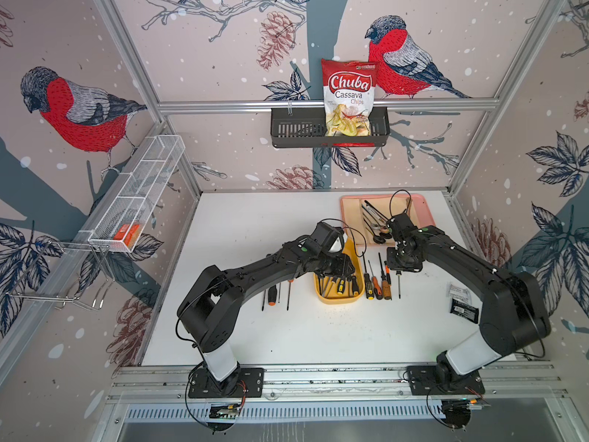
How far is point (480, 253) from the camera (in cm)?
107.4
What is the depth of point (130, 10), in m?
0.75
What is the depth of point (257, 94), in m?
0.95
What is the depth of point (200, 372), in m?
0.76
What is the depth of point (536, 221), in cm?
81.5
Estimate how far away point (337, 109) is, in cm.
85.7
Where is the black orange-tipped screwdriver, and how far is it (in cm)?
(272, 293), 89.5 cm
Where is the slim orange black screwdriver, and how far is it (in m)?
(376, 288), 0.912 m
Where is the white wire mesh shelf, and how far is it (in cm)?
(117, 227), 71.4 cm
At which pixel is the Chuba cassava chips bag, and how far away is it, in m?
(349, 87), 0.830 m
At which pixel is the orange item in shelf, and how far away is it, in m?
(128, 233), 0.652 m
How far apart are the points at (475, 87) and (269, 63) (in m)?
0.71
